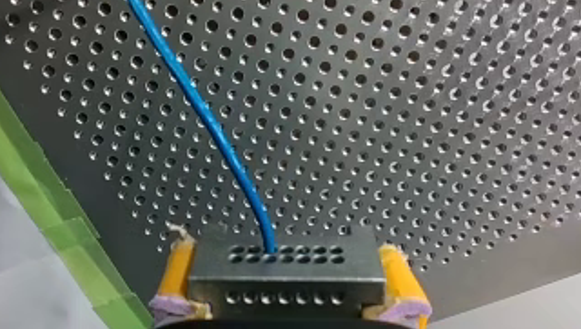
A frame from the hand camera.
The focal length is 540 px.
estimated 3D distance, the point at (22, 120) to the point at (438, 102)	31 centimeters.
camera distance the point at (124, 179) minus the point at (218, 28)	6 centimeters.
sensor-to-point at (271, 149) distance	43 centimeters.
the point at (496, 128) range from camera	43 centimeters.
3D dist the point at (534, 166) to the point at (124, 179)	33 centimeters.
